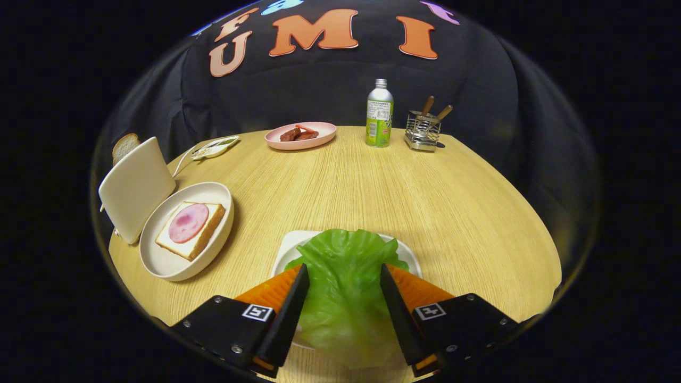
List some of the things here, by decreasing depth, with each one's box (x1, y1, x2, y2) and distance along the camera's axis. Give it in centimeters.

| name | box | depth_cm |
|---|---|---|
| pink plate | [265, 122, 337, 150] | 49.7 |
| white plate | [192, 136, 239, 161] | 43.6 |
| metal wire utensil holder | [405, 110, 441, 152] | 37.5 |
| green bottle | [366, 79, 394, 147] | 33.0 |

